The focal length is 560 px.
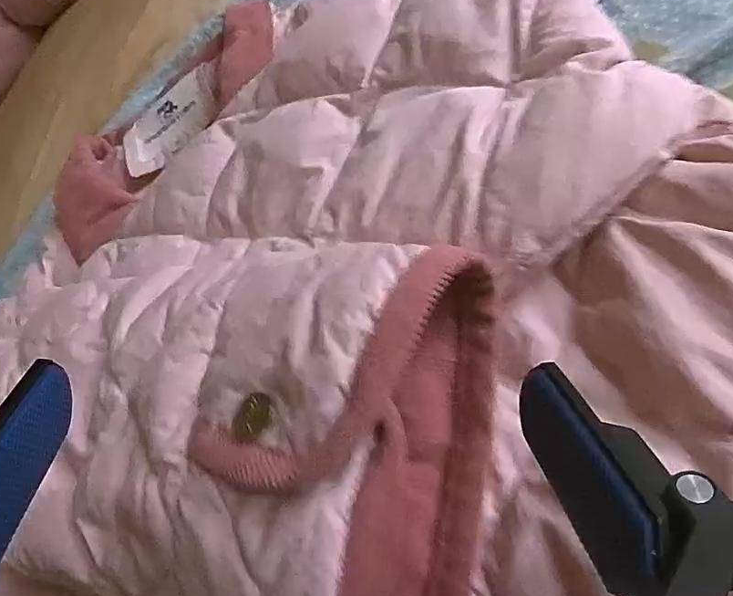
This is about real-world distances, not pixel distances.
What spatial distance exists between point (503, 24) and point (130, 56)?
1.782 feet

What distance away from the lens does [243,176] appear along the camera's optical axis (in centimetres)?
26.2

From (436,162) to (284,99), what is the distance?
10.4 cm

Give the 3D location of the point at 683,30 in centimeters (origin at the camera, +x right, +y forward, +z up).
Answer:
(14.9, 20.5, 11.3)

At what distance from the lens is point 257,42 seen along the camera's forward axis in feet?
1.11

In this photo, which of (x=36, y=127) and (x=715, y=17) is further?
(x=36, y=127)

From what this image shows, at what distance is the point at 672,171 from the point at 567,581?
5.17 inches

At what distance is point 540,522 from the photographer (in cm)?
15.5

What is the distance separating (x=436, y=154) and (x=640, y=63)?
0.291 feet

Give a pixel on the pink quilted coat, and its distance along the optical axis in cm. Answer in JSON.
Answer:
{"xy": [483, 181], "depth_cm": 19.0}

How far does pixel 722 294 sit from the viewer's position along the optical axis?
14.4 centimetres

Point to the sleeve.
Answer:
[264,372]

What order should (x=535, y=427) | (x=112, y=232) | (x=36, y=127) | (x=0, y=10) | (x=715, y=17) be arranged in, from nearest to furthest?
(x=535, y=427), (x=715, y=17), (x=112, y=232), (x=36, y=127), (x=0, y=10)

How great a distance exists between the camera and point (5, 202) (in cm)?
72.6

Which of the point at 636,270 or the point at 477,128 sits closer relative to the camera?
the point at 636,270

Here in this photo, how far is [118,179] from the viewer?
39.2 centimetres

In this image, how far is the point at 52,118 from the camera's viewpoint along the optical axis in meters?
0.73

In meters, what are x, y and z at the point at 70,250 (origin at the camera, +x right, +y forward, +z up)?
(-0.231, 0.396, 0.032)

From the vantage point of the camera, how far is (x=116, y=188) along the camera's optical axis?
0.38 meters
